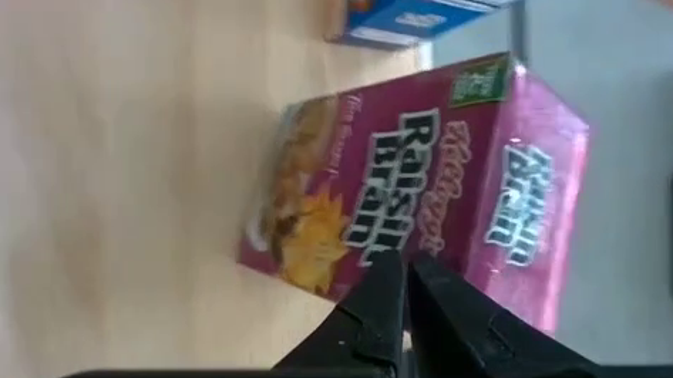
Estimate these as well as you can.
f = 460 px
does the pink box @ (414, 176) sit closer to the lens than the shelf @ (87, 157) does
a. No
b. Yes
b
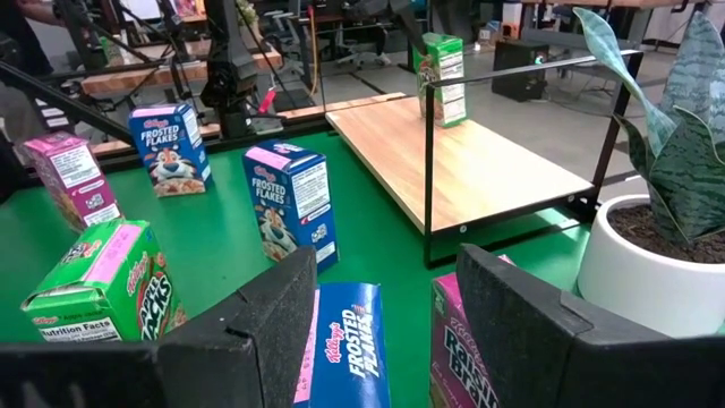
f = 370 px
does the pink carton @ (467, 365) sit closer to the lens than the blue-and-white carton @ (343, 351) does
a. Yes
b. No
b
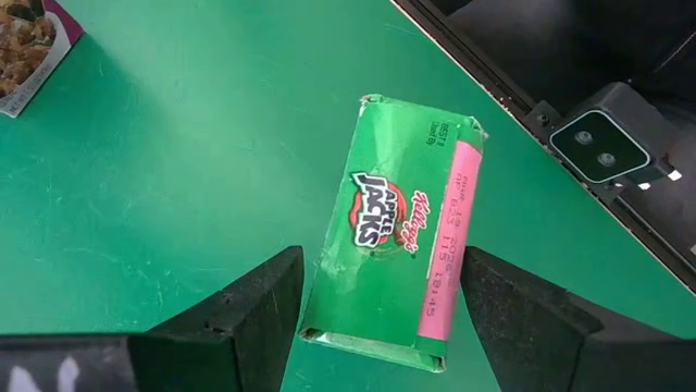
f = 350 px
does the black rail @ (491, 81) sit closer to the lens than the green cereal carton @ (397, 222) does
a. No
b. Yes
a
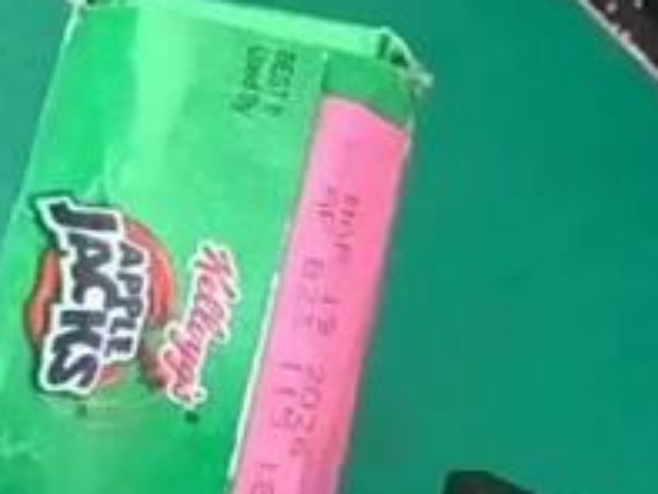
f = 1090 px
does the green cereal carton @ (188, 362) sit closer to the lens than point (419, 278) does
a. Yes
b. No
a
